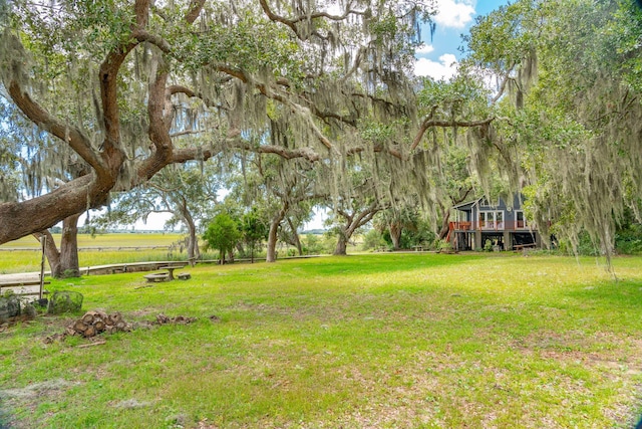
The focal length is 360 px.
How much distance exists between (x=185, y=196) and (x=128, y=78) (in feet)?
45.4

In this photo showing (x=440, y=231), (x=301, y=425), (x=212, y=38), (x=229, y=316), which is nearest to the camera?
(x=301, y=425)

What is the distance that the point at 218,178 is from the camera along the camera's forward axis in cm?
2189

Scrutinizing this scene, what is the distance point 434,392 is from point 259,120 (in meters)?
6.52

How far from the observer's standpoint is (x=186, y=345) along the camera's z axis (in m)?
5.04

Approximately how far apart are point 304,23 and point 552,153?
609 cm

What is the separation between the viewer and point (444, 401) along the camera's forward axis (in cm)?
334

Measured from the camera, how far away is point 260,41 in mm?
6066

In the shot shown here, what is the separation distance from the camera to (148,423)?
117 inches

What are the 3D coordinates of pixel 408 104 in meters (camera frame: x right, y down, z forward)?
(2.09, -2.60, 8.53)

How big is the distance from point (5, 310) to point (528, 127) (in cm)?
1040

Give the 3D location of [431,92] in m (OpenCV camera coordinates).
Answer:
(2.42, -2.65, 7.83)

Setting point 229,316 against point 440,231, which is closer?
point 229,316

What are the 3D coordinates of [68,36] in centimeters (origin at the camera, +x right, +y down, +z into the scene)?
(-347, -245, 493)

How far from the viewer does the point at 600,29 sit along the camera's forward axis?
5.54 metres

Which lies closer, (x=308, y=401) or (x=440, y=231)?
(x=308, y=401)

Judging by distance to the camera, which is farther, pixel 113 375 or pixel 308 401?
pixel 113 375

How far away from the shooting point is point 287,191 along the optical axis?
16.4 meters

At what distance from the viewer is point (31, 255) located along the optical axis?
28.4 metres

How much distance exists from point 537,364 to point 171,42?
663 centimetres

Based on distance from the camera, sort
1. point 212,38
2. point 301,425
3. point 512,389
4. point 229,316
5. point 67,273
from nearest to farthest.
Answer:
point 301,425 → point 512,389 → point 212,38 → point 229,316 → point 67,273

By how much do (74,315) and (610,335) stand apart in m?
9.25

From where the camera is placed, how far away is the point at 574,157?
773cm
